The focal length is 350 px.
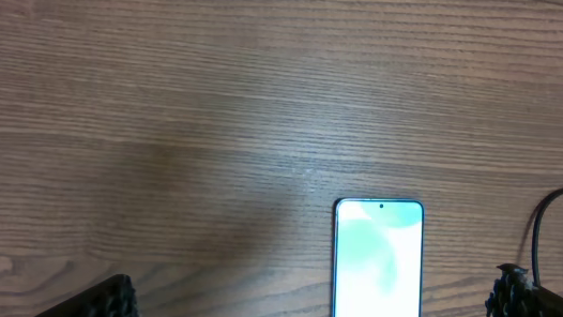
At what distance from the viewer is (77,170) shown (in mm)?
261

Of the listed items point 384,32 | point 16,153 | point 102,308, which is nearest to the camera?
point 102,308

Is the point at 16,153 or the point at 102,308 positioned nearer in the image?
the point at 102,308

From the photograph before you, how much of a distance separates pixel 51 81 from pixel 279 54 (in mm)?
167

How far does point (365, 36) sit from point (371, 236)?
0.16 metres

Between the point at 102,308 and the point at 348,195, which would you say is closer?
the point at 102,308

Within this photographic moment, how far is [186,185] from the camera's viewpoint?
0.881 feet

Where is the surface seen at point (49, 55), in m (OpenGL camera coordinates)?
(-0.166, 0.074, -0.262)

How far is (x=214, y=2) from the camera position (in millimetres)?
274

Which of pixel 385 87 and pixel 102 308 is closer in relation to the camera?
pixel 102 308

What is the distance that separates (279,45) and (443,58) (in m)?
0.14

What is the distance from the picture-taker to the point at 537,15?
30.4 cm

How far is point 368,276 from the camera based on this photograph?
27.2 centimetres

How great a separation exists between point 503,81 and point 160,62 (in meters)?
0.29

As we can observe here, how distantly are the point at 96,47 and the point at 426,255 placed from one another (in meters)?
0.31

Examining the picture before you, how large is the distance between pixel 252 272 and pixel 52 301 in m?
0.14

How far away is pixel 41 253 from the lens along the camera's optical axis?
257mm

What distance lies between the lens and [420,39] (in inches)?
11.47

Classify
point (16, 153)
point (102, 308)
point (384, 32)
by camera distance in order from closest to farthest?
point (102, 308) → point (16, 153) → point (384, 32)

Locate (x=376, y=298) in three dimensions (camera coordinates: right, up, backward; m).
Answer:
(0.076, -0.113, -0.272)

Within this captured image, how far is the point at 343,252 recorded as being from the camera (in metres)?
0.27

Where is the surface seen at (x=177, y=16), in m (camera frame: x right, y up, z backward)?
(-0.078, 0.107, -0.271)

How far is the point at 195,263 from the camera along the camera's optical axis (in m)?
0.27
